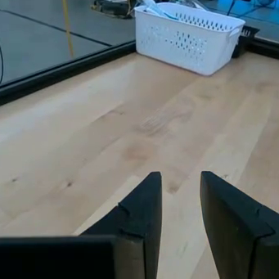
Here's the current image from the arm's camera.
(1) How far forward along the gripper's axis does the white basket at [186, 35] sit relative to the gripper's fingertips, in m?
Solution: Estimated 0.406 metres.
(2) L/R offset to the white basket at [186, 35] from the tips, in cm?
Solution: I'd say 4.3 centimetres right.
